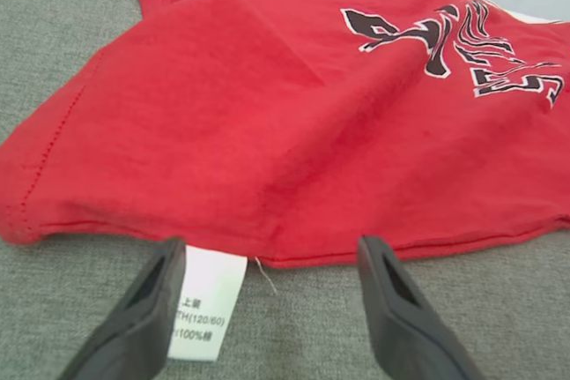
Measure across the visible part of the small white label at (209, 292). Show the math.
Physical size ≈ 3.0 cm
Edge pixels: (198, 360), (217, 251)
Apparent size = √((217 − 198)² + (360 − 251)²) = 111 px
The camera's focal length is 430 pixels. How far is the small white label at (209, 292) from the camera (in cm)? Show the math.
Distance = focal length × physical size / apparent size = 430 × 3.0 / 111 = 11.6 cm
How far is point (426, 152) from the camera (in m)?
0.18
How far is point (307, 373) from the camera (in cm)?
13.1
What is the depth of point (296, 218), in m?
0.15
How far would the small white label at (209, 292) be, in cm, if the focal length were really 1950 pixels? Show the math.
Distance = focal length × physical size / apparent size = 1950 × 3.0 / 111 = 52.7 cm
